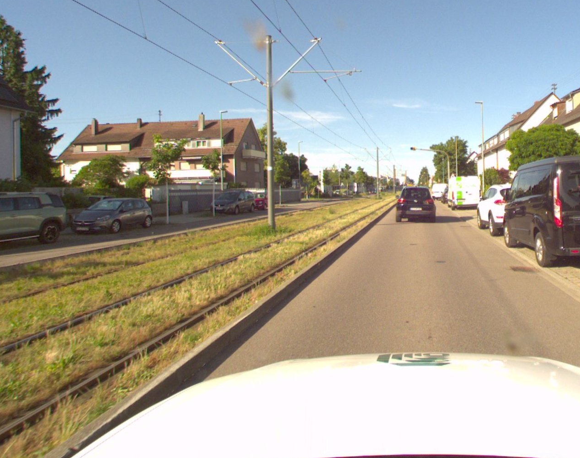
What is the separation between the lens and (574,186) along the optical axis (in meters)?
6.84

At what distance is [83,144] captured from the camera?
2692 inches

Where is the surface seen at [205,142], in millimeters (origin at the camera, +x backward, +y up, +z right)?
(-62781, 11448, -10333)

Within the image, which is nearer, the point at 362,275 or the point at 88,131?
the point at 362,275

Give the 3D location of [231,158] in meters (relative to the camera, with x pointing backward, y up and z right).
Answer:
(-61.51, 9.29, -6.87)

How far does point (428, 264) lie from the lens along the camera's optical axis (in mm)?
8733

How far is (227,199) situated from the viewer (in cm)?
3431

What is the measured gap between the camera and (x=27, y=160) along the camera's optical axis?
128 ft

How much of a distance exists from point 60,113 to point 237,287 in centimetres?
5086

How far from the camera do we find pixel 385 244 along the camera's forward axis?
12062 mm

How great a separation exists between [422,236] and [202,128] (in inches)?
2204

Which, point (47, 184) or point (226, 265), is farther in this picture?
point (47, 184)

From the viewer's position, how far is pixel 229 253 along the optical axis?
38.9 ft

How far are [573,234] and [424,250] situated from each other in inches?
166

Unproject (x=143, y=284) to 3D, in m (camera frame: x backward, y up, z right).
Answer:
(-8.72, -0.90, -2.35)

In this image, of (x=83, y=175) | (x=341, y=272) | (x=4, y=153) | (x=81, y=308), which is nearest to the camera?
(x=81, y=308)

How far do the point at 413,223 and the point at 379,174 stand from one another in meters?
42.5

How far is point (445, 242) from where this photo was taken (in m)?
12.0

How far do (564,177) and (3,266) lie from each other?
40.6ft

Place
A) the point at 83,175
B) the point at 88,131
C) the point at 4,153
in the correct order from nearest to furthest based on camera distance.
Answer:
the point at 4,153 < the point at 83,175 < the point at 88,131

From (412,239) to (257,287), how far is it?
668 centimetres

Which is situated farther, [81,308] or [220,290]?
[220,290]

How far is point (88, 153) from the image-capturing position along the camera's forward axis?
68.1m
